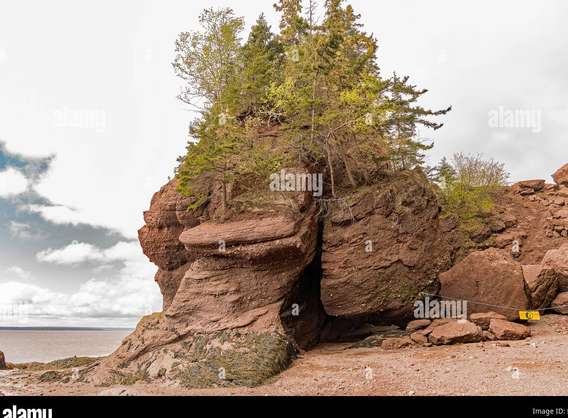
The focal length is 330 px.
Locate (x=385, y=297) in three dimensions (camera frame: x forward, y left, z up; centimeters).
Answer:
(1597, -493, -427)

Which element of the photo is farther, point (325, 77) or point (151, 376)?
point (325, 77)

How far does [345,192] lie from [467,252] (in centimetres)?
1312

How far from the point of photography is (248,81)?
21308 millimetres

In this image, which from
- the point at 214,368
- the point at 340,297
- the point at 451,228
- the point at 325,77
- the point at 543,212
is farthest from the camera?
the point at 543,212

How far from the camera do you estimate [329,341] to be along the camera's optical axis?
19.9 meters

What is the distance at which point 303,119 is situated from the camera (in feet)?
60.0

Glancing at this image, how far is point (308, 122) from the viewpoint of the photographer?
58.7 ft

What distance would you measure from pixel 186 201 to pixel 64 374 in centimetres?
1029

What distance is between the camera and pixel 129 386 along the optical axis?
1212 centimetres

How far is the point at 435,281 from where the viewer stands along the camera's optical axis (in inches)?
641

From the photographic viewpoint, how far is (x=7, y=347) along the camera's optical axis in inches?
2159

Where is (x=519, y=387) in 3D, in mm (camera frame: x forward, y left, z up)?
(6473, -4691, -3567)

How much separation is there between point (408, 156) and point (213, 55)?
1340 centimetres

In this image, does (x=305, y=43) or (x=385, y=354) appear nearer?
(x=385, y=354)

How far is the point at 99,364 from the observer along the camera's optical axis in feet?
49.3

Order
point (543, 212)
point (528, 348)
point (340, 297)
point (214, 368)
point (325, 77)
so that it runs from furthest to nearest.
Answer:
point (543, 212), point (325, 77), point (340, 297), point (214, 368), point (528, 348)

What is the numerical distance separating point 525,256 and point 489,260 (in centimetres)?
1356

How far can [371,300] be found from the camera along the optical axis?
1598cm

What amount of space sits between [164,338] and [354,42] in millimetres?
26371

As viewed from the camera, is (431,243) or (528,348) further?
(431,243)

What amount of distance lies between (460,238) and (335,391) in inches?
663

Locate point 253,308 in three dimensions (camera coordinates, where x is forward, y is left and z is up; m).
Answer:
(15.56, 1.41, -4.63)
